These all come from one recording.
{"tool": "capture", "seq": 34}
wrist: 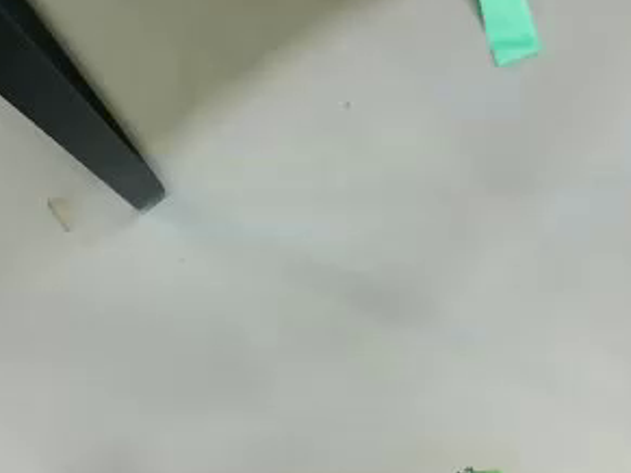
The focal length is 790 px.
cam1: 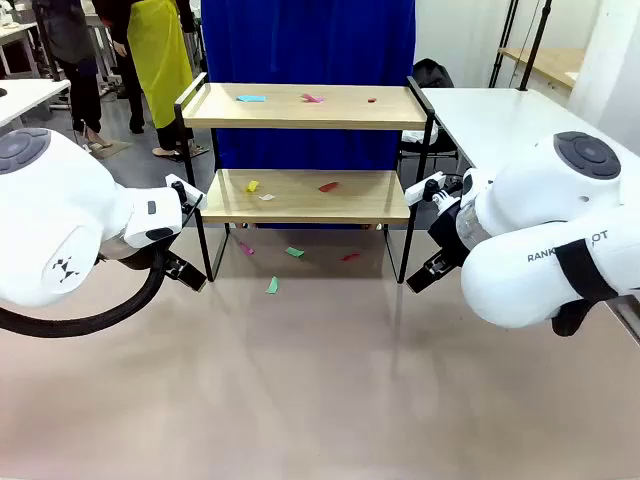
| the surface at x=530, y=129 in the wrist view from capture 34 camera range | 0.251 m |
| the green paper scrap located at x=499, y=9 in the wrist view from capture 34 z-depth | 0.256 m |
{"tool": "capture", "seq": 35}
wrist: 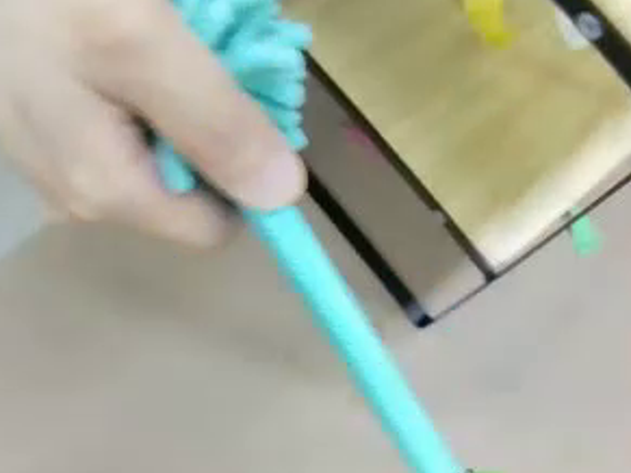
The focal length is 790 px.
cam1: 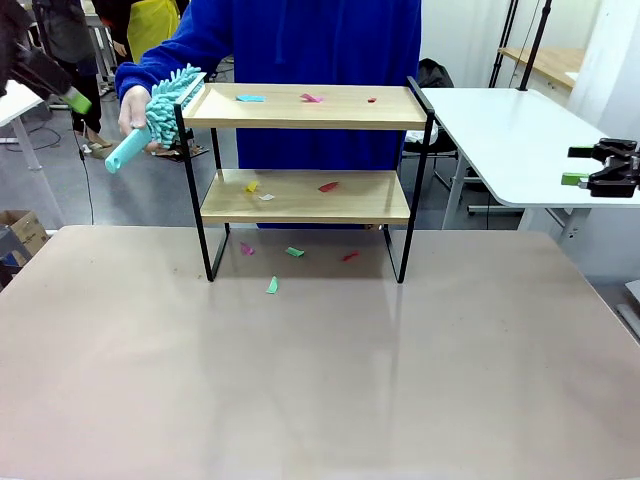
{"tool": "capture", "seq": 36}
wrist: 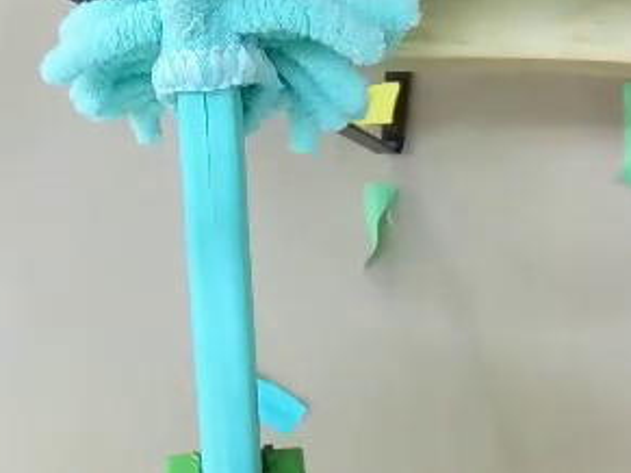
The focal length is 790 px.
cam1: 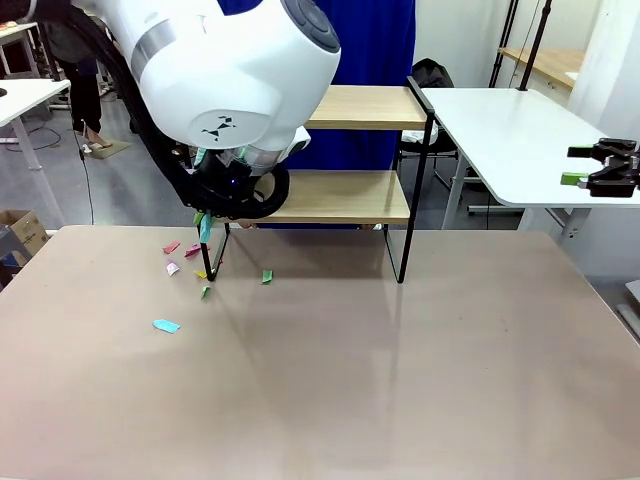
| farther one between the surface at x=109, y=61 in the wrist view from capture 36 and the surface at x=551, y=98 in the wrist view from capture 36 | the surface at x=551, y=98 in the wrist view from capture 36 |
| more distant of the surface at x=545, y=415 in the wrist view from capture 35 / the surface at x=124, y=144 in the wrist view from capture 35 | the surface at x=545, y=415 in the wrist view from capture 35 |
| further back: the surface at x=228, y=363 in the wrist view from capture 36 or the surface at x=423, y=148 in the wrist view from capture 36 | the surface at x=423, y=148 in the wrist view from capture 36 |
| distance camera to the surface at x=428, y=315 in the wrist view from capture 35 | 0.509 m |
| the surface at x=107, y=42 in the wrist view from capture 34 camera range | 0.259 m |
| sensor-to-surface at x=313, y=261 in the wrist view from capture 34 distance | 0.245 m |
